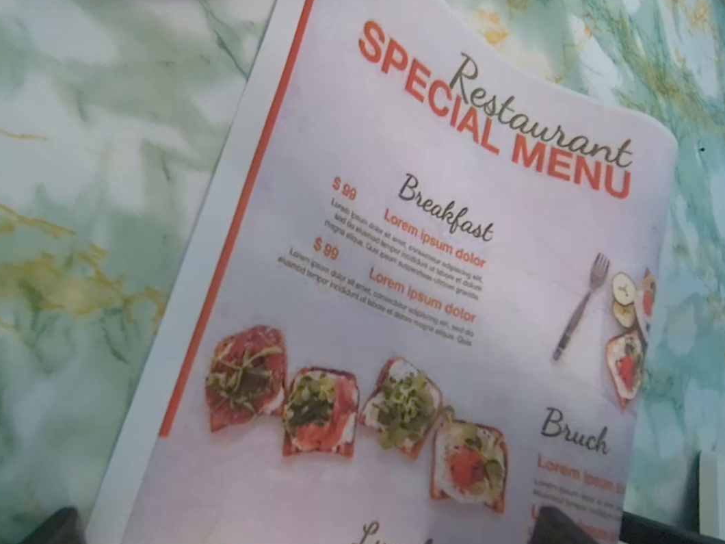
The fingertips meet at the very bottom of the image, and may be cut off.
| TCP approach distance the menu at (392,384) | 0.052 m |
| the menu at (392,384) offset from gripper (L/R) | 0.030 m to the right |
